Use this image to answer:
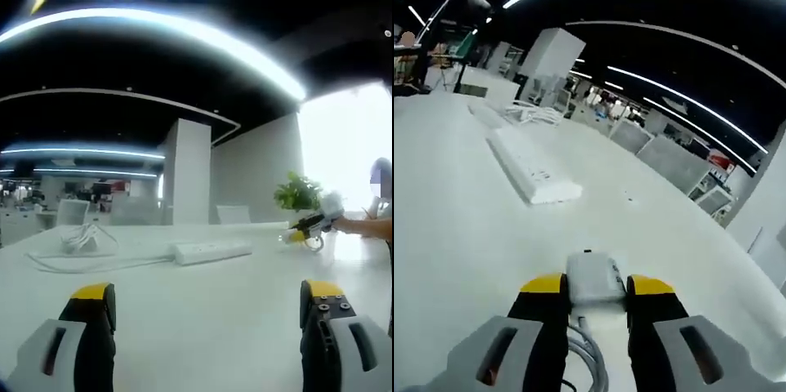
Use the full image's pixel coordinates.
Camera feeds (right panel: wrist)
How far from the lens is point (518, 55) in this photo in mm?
4058

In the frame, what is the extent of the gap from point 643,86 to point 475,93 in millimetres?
4193

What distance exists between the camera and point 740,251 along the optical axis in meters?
0.578

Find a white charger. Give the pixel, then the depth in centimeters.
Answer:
[594,277], 10.3 centimeters

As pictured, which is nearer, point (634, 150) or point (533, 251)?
point (533, 251)

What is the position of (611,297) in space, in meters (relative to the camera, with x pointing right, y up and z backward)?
(0.011, -0.055, -0.088)

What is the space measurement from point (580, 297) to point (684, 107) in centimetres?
523.2

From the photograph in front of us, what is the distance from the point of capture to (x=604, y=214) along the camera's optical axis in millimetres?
293

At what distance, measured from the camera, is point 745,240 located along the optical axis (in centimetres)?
181.5

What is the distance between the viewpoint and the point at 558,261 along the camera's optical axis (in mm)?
172

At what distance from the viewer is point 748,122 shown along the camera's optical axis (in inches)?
100.88

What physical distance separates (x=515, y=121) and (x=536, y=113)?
92mm

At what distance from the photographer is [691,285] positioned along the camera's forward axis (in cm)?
23.2

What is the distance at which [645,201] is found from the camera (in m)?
0.441

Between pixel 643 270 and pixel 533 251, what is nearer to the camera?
pixel 533 251

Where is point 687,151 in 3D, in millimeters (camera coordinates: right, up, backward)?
(584, 266, -972)

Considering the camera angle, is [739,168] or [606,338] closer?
[606,338]

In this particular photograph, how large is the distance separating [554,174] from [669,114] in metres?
5.117
